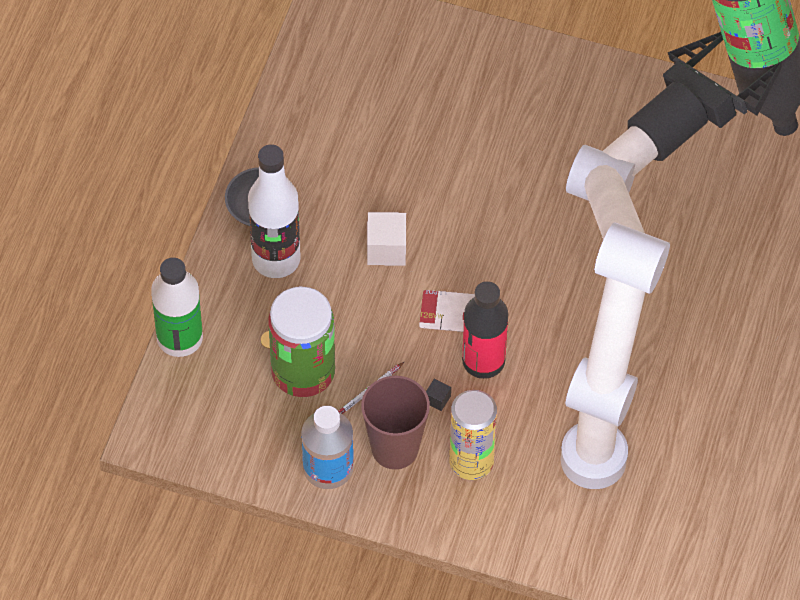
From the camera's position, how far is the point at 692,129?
3.906 m

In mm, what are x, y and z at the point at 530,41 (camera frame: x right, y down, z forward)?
(168, -333, 4268)

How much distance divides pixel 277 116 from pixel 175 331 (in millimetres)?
374

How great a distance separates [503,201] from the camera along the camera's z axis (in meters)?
4.144

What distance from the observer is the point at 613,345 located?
372.3 centimetres

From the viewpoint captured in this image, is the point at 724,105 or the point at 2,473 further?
the point at 2,473

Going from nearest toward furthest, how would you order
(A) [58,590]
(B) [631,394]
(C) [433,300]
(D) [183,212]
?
(B) [631,394], (C) [433,300], (A) [58,590], (D) [183,212]

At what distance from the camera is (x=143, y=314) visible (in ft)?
16.312

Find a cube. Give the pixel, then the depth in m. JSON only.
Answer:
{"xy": [438, 394], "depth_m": 3.975}

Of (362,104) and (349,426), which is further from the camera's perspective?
(362,104)

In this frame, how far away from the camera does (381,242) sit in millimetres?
4057

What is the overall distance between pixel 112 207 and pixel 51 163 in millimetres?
126

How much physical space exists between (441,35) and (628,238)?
2.368ft

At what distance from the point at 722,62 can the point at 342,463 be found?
1545mm

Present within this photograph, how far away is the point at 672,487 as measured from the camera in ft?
12.926

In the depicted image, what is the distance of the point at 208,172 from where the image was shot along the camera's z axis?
510.1 cm

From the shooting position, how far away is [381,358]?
4.028m

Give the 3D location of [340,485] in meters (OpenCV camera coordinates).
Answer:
(-0.071, 0.220, 3.937)
